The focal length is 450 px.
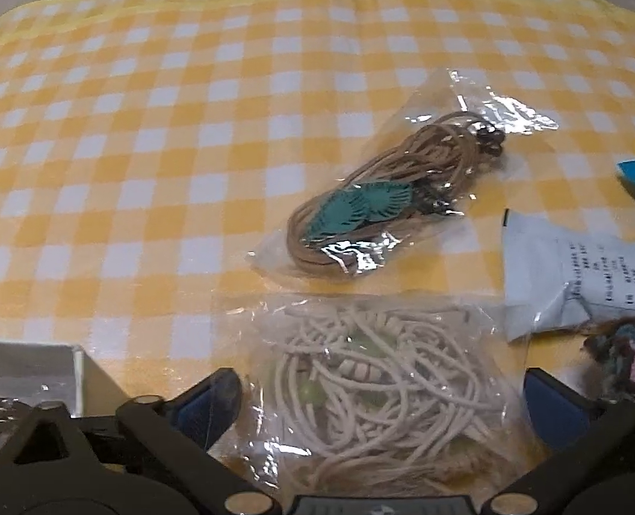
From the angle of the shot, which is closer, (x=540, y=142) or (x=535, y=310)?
(x=535, y=310)

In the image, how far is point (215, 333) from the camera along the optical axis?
17.7 centimetres

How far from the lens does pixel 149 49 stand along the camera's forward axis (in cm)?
28.5

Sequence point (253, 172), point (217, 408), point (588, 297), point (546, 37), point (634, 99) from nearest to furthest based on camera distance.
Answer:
point (217, 408), point (588, 297), point (253, 172), point (634, 99), point (546, 37)

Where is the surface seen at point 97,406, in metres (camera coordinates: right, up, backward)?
(-0.072, -0.046, -0.126)

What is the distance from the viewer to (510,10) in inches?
11.85

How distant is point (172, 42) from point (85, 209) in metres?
0.149

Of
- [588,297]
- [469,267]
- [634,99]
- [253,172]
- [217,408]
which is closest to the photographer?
[217,408]

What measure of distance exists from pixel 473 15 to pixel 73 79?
301 mm

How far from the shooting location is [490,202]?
0.203 meters

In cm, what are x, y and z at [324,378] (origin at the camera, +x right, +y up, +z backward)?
(0.2, -3.6, -13.1)

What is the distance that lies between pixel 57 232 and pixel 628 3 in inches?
21.50

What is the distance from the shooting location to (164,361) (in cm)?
17.1

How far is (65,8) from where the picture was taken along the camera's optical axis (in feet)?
1.071

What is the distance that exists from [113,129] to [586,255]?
0.856 feet

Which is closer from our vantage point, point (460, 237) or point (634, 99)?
point (460, 237)

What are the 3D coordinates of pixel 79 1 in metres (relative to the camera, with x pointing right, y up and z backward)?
(-0.235, 0.239, -0.331)

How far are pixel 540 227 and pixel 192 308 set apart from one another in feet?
0.530

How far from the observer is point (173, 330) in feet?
0.584

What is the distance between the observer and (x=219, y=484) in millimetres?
68

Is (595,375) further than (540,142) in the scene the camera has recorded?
No

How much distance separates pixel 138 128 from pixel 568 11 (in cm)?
35.7

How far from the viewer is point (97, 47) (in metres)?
0.290
